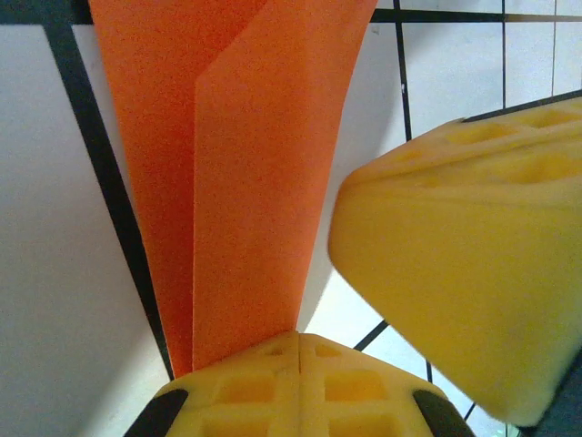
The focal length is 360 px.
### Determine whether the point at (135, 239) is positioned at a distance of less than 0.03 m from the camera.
No.

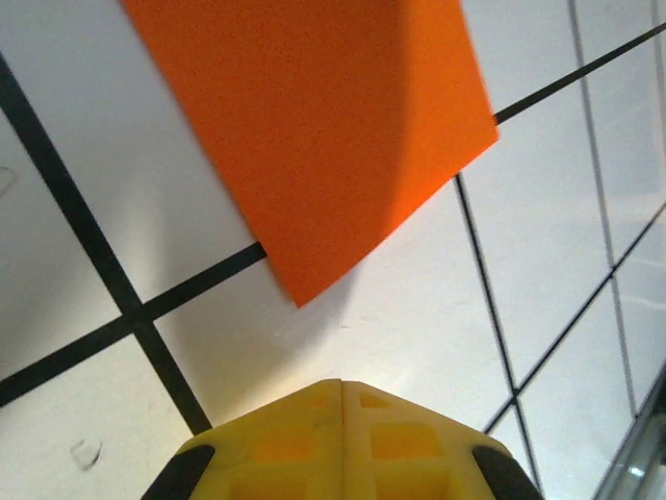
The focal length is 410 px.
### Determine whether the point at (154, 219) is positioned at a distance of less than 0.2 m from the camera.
Yes.

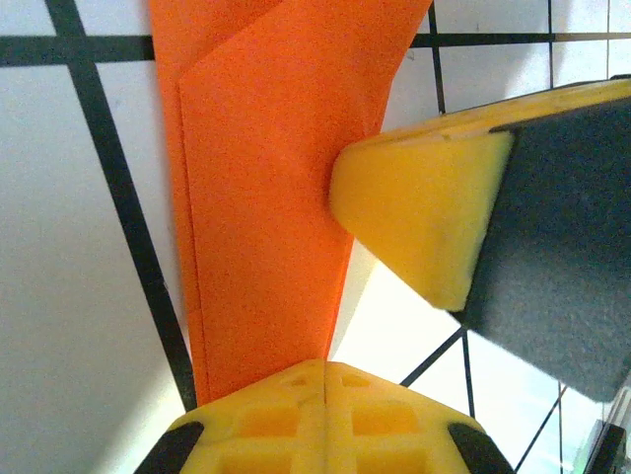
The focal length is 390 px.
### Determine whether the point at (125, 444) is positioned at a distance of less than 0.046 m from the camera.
No.

